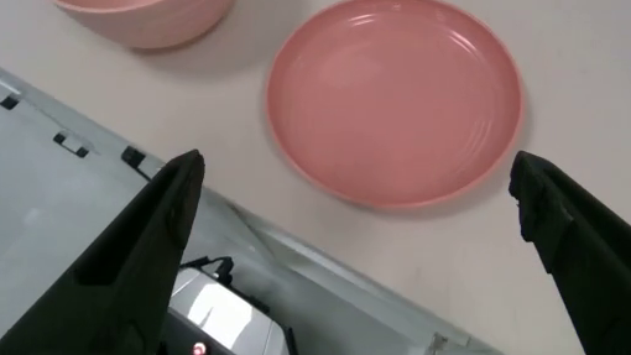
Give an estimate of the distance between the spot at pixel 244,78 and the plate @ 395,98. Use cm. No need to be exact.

Approx. 11 cm

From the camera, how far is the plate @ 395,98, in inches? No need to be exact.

Approx. 11 in

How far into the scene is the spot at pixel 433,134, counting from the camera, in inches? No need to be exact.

Approx. 11 in

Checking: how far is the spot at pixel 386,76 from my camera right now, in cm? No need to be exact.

Approx. 29 cm

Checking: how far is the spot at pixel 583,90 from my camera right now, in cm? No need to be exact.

Approx. 27 cm

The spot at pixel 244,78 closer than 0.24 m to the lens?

No

